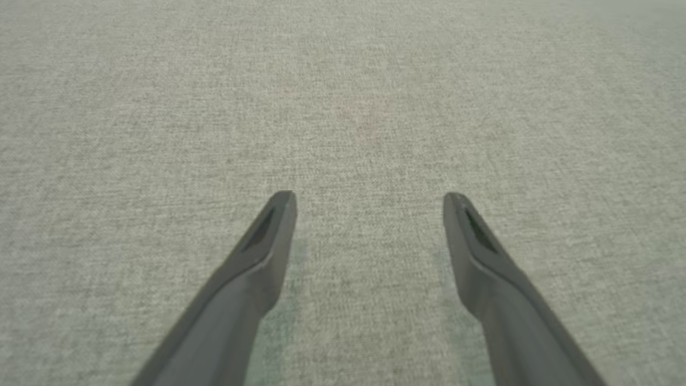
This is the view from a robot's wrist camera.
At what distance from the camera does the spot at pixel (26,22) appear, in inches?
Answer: 8.1
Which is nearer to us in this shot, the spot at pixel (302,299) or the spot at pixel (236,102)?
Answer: spot at pixel (302,299)
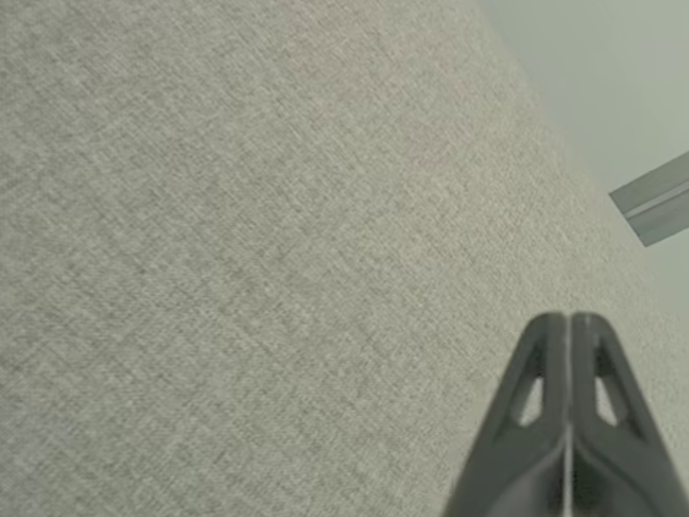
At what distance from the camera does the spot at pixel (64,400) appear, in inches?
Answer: 6.4
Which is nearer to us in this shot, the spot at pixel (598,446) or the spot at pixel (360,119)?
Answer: spot at pixel (598,446)
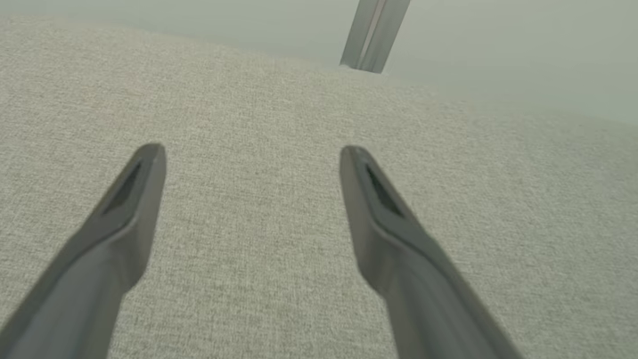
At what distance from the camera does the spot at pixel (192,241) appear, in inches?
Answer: 8.6
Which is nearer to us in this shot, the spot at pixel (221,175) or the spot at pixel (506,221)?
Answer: spot at pixel (221,175)
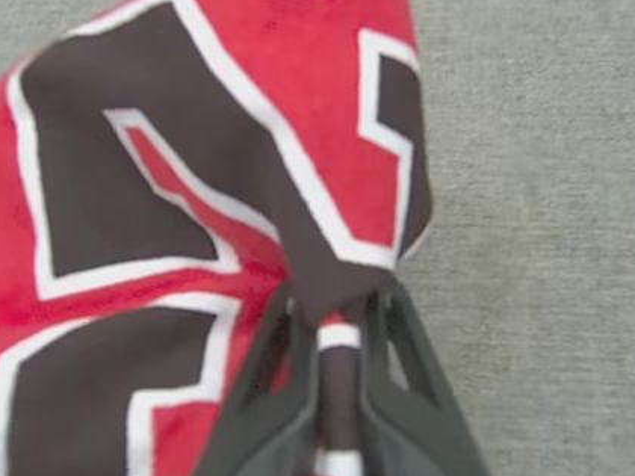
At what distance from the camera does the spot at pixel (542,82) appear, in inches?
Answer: 7.3
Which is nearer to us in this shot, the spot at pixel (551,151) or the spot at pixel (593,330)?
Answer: spot at pixel (593,330)
